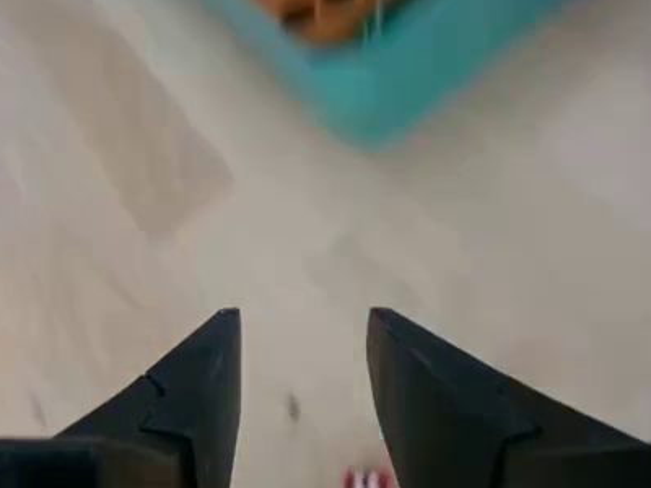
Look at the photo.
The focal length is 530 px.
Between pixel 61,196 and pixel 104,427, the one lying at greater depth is pixel 61,196.
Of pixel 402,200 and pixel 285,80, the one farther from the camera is pixel 285,80.
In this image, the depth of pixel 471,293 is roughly 18 centimetres.
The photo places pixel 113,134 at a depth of 25 centimetres.
